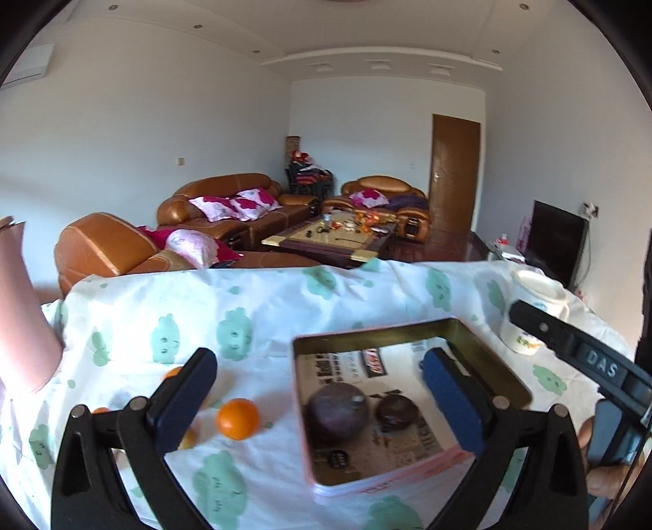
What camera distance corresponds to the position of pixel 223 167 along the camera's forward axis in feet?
9.643

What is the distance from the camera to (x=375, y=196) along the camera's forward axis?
11.293 ft

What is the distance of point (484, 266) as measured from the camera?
381mm

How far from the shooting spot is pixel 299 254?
5.302 feet

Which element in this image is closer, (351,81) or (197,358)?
(197,358)

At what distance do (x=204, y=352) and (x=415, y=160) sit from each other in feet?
14.795

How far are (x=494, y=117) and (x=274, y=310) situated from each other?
4.519 metres

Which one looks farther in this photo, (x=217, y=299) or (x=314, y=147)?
(x=314, y=147)

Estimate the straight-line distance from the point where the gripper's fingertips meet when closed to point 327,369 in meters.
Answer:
0.131

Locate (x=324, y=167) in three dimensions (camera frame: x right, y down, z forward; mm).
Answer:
(107, -2051, 4267)

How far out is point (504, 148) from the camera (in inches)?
98.75

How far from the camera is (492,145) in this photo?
288.9 cm

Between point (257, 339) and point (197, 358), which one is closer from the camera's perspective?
point (197, 358)

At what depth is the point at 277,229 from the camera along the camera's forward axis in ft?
8.824

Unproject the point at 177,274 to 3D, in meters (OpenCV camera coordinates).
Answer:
(-0.190, -0.006, 0.298)

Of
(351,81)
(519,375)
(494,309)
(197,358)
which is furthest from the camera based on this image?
(351,81)

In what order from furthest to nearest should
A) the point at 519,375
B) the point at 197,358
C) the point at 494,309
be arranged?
the point at 494,309 → the point at 519,375 → the point at 197,358

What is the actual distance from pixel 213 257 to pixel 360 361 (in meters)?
1.214

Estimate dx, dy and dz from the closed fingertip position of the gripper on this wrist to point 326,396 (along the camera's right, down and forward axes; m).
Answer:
(0.006, 0.053, 0.041)

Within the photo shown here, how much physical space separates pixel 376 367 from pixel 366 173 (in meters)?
4.367

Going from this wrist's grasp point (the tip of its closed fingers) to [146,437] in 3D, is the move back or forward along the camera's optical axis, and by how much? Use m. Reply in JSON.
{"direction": "back", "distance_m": 0.085}

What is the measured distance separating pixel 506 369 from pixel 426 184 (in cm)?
435.9

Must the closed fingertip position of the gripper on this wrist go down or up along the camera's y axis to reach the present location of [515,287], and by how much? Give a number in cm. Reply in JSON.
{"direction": "up", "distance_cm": 2.3}

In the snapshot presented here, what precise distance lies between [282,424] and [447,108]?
4.807 meters

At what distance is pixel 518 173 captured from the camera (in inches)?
87.94

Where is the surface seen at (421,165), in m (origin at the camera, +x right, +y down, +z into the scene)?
(1.763, -1.956, 3.719)

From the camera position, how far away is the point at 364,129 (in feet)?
12.373
